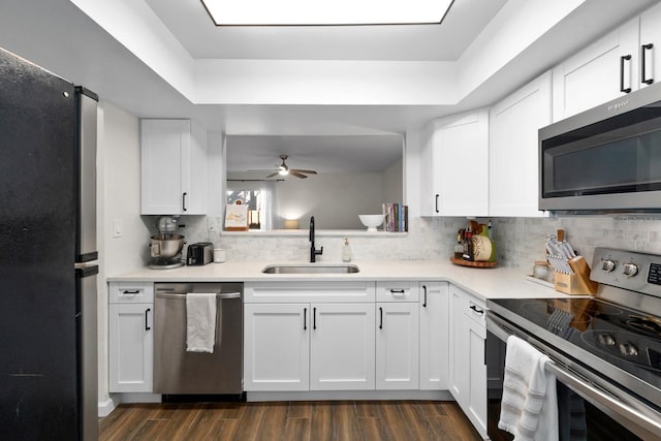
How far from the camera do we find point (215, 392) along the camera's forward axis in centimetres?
218

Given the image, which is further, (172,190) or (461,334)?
(172,190)

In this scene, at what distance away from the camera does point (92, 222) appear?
91 cm

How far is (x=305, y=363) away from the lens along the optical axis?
2.22 metres

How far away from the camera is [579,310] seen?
1430 millimetres

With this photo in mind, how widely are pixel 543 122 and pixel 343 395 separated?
2.01 m

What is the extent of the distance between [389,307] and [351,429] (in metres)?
0.74

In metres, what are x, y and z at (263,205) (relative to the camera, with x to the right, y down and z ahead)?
(-1.25, -0.29, 6.34)

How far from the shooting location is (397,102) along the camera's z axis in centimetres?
218

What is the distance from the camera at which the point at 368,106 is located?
221 cm

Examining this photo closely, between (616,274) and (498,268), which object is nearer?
(616,274)

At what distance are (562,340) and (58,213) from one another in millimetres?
1464

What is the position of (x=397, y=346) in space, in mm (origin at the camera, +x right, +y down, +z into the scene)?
(439, 830, 2234)

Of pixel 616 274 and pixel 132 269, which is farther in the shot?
pixel 132 269

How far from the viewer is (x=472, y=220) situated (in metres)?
2.64

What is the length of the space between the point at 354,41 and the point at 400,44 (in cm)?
27

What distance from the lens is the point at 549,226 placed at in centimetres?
209

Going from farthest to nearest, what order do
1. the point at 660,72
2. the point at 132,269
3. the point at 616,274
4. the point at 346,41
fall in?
1. the point at 132,269
2. the point at 346,41
3. the point at 616,274
4. the point at 660,72

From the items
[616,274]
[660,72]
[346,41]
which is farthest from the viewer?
[346,41]

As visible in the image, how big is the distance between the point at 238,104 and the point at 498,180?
1.72 metres

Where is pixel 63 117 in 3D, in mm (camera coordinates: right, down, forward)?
(-598, -231, 760)

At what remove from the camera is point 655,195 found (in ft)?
3.36

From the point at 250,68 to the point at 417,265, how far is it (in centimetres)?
183
